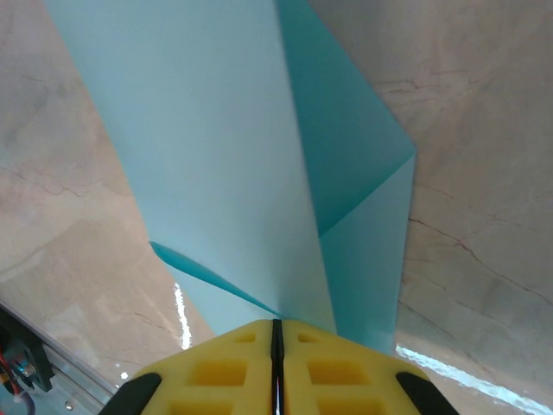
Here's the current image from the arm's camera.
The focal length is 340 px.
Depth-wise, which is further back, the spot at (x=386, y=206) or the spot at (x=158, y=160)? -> The spot at (x=158, y=160) is further.
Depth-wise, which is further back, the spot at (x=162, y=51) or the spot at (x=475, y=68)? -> The spot at (x=162, y=51) is further.
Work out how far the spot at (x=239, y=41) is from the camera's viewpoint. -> Depth: 0.082 m.
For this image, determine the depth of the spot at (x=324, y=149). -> That's 0.083 m.
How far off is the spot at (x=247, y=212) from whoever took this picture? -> Maybe 0.100 m.
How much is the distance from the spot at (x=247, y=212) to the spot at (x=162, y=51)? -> Roughly 0.051 m.
